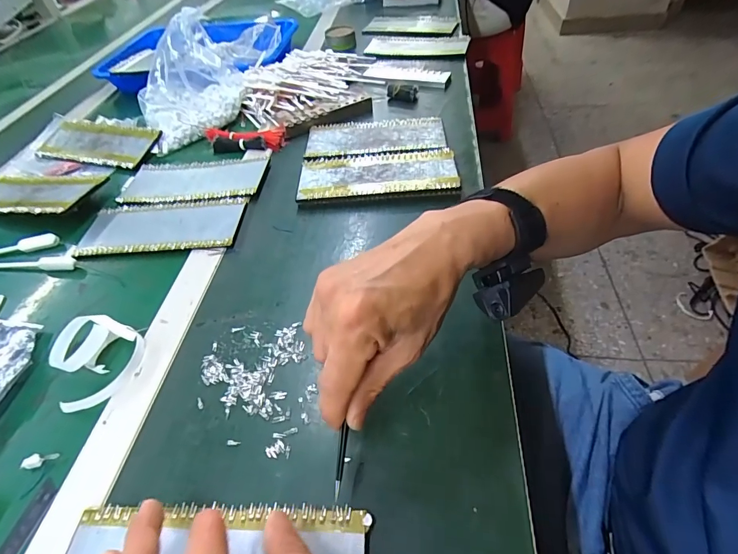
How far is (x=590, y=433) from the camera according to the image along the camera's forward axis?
1.475 feet

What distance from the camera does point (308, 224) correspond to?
0.465 m

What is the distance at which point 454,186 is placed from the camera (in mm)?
467

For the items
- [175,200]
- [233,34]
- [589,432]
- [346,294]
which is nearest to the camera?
[346,294]

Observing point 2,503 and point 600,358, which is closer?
point 2,503

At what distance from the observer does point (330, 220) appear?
47.1 centimetres

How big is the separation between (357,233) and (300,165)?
0.536 ft

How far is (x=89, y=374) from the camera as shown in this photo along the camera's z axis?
0.351 meters

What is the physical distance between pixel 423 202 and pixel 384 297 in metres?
0.267

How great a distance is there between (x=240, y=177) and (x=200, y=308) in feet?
0.696

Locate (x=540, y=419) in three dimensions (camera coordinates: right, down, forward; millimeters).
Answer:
(205, 170, 470)

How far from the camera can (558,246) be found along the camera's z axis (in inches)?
13.22

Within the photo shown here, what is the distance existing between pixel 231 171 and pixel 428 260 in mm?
390

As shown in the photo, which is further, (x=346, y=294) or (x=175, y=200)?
(x=175, y=200)

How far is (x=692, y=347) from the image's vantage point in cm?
108.3

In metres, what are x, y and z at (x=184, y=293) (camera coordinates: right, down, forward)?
(-0.193, 0.017, 0.411)

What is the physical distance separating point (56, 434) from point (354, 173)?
0.398 meters

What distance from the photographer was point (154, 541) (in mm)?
214

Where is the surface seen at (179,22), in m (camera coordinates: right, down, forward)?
(-0.276, -0.369, 0.570)

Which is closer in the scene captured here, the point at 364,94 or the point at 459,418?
the point at 459,418

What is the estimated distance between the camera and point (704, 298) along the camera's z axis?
120.1cm

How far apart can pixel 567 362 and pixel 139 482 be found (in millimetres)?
494

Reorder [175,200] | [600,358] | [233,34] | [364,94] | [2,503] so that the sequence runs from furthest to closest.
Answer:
[600,358], [233,34], [364,94], [175,200], [2,503]
